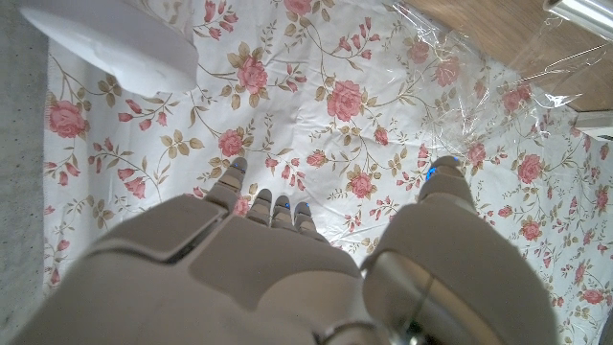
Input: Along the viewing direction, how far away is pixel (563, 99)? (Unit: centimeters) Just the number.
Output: 59.2
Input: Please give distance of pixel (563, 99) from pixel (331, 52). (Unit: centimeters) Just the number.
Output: 67.9
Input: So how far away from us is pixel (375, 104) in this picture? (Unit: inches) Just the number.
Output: 19.3
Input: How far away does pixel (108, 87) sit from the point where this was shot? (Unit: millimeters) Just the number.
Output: 350
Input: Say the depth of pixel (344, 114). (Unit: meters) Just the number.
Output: 0.468
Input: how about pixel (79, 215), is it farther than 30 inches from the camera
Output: No
